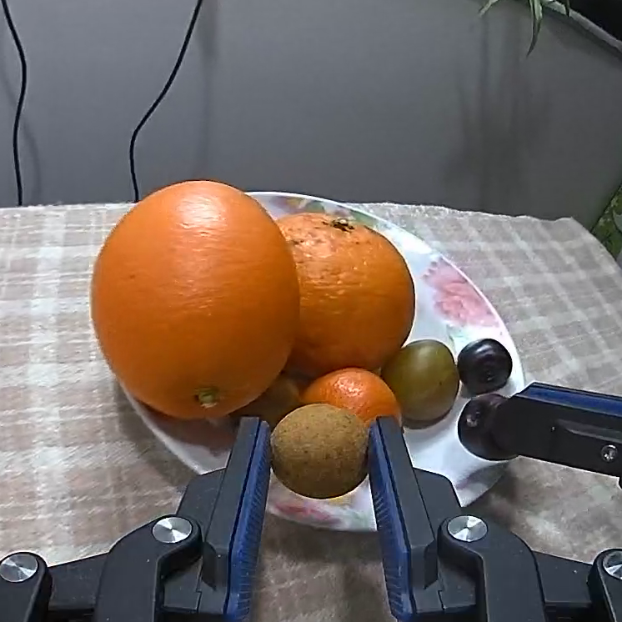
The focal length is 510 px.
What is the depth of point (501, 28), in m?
0.48
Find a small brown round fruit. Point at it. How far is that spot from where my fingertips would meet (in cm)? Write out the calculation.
Where the fingertips would meet: pixel (319, 435), depth: about 13.1 cm
Small brown round fruit: pixel (318, 444), depth: about 12.0 cm
Forward = object depth - fingertip depth = 12.0 - 13.1 = -1.1 cm
Right of the fingertips: about 0.0 cm
Down from the fingertips: about 0.0 cm
Straight-line distance = sqrt(forward^2 + right^2 + down^2) = sqrt((-1.1)^2 + 0.0^2 + 0.0^2) = 1.1 cm
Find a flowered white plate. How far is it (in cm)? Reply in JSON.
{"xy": [456, 313], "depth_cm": 24.9}
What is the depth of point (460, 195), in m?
0.64
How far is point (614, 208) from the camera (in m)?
0.76
